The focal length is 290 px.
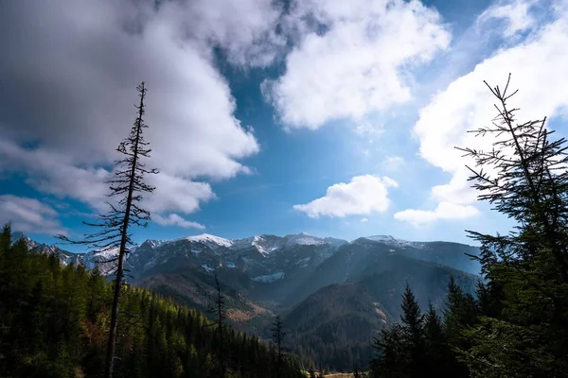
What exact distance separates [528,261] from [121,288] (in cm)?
1974

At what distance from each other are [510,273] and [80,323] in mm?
79275

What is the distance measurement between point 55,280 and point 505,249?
280 feet

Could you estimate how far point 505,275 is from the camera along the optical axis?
9672 millimetres

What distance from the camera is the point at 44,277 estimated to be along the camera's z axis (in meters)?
59.9

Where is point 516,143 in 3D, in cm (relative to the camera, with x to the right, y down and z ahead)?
(835, -165, 1025)

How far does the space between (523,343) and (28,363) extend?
6298 cm

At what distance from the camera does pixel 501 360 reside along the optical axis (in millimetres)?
9164

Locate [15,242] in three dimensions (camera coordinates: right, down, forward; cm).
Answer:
(-5809, 1158, 6172)

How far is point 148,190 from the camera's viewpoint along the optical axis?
17891 mm

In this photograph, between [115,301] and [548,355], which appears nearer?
[548,355]

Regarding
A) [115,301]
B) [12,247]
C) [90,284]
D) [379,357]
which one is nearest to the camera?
[115,301]

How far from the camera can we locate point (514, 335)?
31.2 feet

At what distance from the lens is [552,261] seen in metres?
8.86

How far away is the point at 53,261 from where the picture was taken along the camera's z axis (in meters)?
75.6

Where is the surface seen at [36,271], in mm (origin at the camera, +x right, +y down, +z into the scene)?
(-51334, 17177, 59125)

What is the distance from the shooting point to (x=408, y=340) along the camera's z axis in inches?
967

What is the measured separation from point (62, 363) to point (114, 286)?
4619cm

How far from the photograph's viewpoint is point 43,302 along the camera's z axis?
57.1 m

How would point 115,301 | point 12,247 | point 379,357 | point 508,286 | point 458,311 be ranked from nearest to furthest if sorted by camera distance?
1. point 508,286
2. point 115,301
3. point 379,357
4. point 458,311
5. point 12,247

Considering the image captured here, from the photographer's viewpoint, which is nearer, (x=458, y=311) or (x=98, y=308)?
(x=458, y=311)

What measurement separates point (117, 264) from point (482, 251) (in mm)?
35358

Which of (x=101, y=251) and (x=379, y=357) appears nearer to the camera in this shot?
(x=101, y=251)
